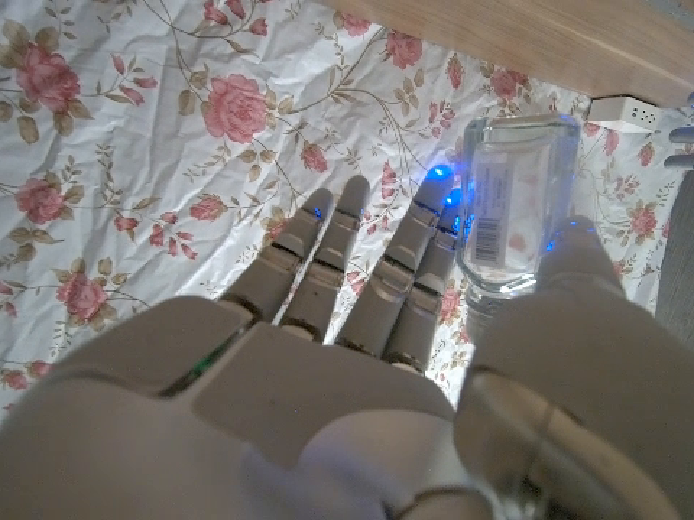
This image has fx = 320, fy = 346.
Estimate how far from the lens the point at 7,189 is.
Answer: around 415 millimeters
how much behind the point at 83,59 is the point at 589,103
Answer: around 262 millimeters
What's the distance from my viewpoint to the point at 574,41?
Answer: around 427 millimeters
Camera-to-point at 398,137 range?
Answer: around 527 millimeters
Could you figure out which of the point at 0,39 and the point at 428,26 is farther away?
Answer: the point at 428,26
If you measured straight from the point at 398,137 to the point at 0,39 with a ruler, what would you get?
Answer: around 470 millimeters
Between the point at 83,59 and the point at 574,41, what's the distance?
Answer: around 613 millimeters
